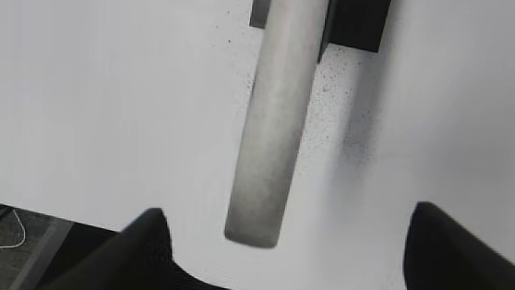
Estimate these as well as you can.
up or down in the picture so the gripper points at the handle seen at [275, 100] Up
In gripper-forward terms, how far away is the handle seen at [275, 100] from the tips (centimeters)? 3.1 cm
How far left or right should I steer the arm to line up with the handle seen at [275, 100] (centimeters)? 0.4 cm to the left
